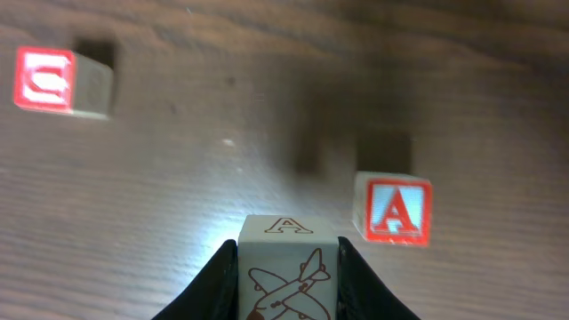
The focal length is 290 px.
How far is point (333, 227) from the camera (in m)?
0.166
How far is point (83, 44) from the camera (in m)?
0.174
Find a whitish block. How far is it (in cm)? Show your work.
Location: (64, 81)
Edge pixels: (60, 113), (66, 50)
Apparent span = sqrt((66 - 60)^2 + (113 - 50)^2) = 63 px
Real span: about 3.2 cm
Distance from the camera = focal length * real span / apparent span = 290 * 3.2 / 63 = 14.7 cm
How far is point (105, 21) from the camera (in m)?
0.173
